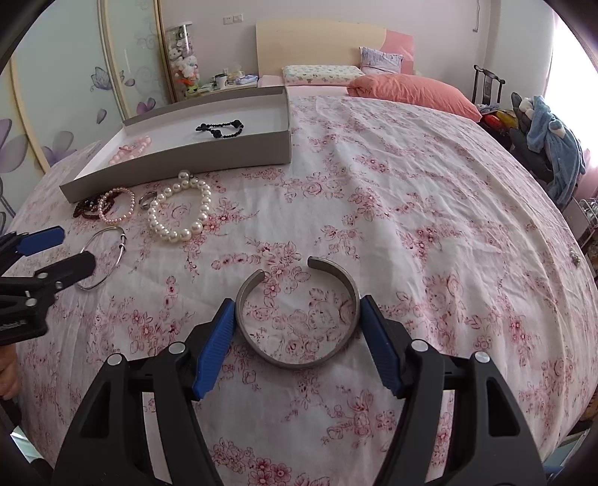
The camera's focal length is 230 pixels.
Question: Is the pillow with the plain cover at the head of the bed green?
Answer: No, the plain one is a coral pink.

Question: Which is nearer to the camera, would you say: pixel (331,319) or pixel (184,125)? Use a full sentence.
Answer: For pixel (331,319) versus pixel (184,125), closer to the camera is pixel (331,319).

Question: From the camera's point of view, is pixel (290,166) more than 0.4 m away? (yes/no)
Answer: No

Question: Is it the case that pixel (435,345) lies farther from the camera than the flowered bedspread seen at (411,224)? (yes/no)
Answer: No

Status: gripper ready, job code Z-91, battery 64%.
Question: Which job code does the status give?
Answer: The job code is Z-91.

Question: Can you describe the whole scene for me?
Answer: This is a bedroom with a bed covered in a white sheet with a pink and red floral print, and pillows at the far end. Several bracelets lie on the bed around a shallow grey box with a white inside, and black gripper jaws with blue pads reach in from the near edge. Clothes are piled by the bright window on the right, and panels with purple flowers stand on the left.

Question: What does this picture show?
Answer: It shows a gripper's jaws around an open metal cuff on a flowered bed, with other bracelets and a shallow box nearby.

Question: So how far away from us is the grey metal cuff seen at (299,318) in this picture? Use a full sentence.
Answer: Looking through the camera, the grey metal cuff seen at (299,318) is about 0.121 m away.

